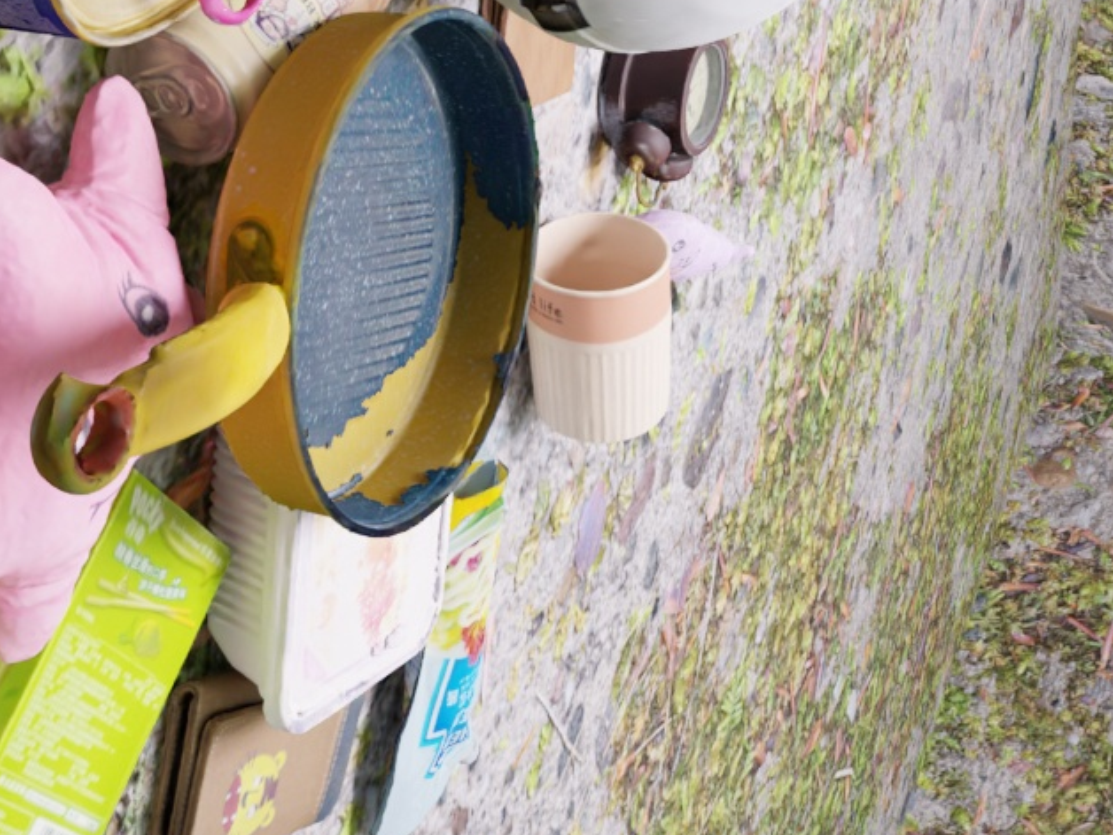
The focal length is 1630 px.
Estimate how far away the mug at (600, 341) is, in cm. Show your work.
Edge pixels: (600, 212), (599, 444)
True size ≈ 13.3 cm
Size in the image = √((600 - 599)² + (444 - 212)²) = 232 px
Distance = focal length × true size / size in the image = 1630 × 13.3 / 232 = 93.4 cm
